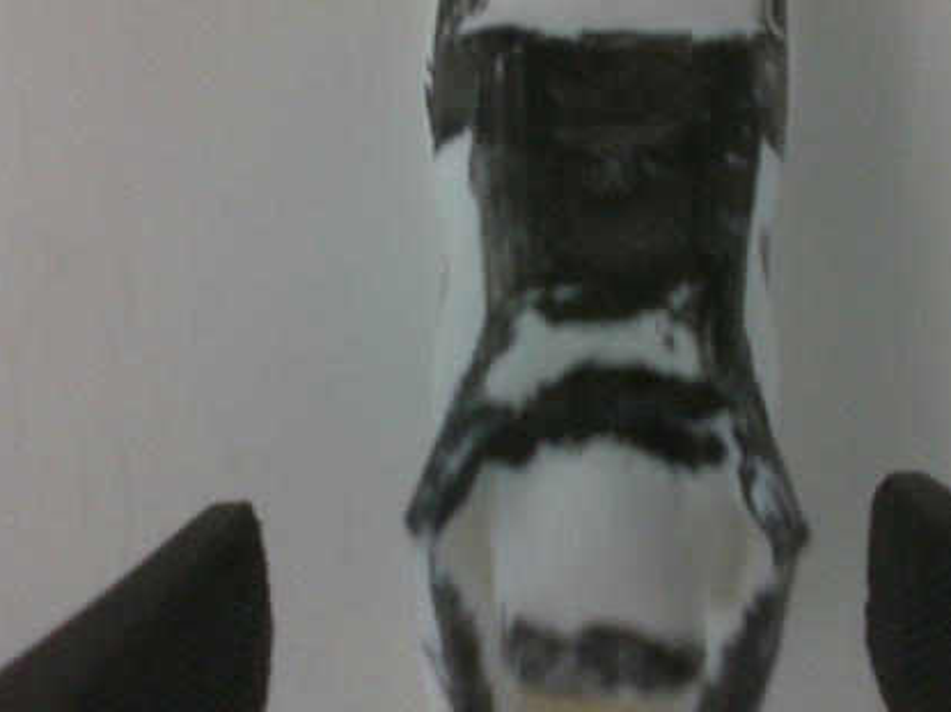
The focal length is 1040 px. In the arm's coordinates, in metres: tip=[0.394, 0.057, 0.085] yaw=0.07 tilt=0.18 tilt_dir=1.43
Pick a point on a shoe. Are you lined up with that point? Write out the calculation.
Shoe: at (608, 278)
Where the gripper would land: (581, 571)
Gap right in the picture ≈ 0.005 m
Gap up in the picture ≈ 0.032 m
Picture right, in the arm's axes = (cos(yaw), sin(yaw)) = (cos(0.07), sin(0.07)) = (0.998, 0.070)
Picture up, in the arm's axes = (-sin(yaw), cos(yaw)) = (-0.070, 0.998)
Move = gap right × picture right + gap up × picture up = 0.005 × (0.998, 0.070) + 0.032 × (-0.070, 0.998) = (0.003, 0.032) m
New position = tip + move = (0.394, 0.057) + (0.003, 0.032) = (0.397, 0.089) m
Distance to move = √(0.003² + 0.032²) = 0.032 m
Lined up (within 0.02 m)? 0.032 ≥ 0.02, so no
